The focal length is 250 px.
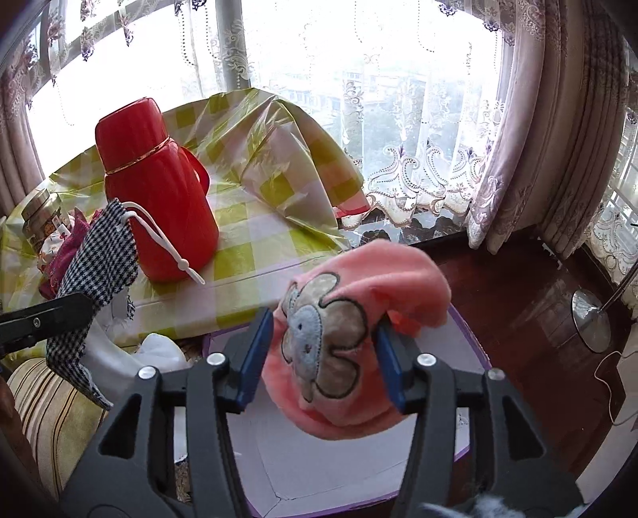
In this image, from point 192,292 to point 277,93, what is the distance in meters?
0.660

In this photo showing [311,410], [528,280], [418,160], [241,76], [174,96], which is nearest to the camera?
[311,410]

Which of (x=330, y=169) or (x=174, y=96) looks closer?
(x=330, y=169)

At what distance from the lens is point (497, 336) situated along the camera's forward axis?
32.02 inches

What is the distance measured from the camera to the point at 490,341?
806 millimetres

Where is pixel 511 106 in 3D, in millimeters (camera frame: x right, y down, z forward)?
(684, -510, 578)

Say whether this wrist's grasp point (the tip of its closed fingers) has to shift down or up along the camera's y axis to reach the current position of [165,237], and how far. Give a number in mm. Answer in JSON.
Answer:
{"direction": "up", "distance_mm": 48}

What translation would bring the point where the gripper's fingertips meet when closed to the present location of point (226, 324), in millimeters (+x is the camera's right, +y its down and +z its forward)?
(-110, 50, 124)

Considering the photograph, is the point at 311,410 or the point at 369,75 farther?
the point at 369,75

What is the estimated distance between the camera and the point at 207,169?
49.7cm

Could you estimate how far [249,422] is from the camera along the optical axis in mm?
222

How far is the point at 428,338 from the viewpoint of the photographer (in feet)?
1.075

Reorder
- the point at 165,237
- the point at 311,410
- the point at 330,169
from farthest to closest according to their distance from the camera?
the point at 330,169 > the point at 165,237 > the point at 311,410

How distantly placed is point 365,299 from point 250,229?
29.1 centimetres

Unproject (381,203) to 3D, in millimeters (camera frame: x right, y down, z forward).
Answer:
(248, -188, 1011)

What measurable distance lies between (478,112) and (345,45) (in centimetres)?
60.1

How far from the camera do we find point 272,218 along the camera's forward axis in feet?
1.217

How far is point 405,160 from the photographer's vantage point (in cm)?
83.0

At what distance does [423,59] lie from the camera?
581mm

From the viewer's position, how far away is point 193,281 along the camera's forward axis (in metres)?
0.288

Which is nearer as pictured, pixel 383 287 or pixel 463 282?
pixel 383 287

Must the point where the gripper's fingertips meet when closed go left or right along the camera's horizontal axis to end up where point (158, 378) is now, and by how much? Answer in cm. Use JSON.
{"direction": "left", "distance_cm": 5.6}

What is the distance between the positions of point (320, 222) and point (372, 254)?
229 millimetres

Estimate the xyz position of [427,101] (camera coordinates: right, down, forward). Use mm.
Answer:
(370, -516, 700)

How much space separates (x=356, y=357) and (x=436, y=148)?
97.6 cm

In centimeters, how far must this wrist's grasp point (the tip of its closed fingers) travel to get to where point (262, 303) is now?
15.4

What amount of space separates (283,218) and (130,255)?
270mm
